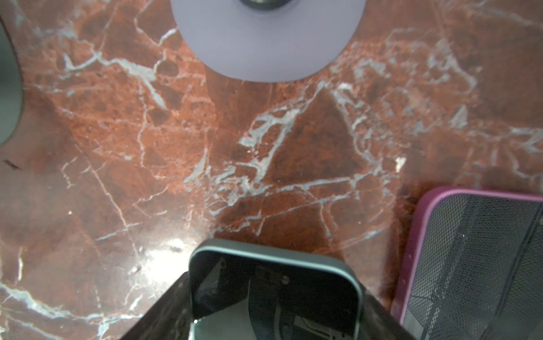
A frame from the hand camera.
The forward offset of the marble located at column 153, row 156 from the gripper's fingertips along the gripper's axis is 0.026 m.
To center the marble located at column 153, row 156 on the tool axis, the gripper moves 0.053 m to the left and 0.051 m up.
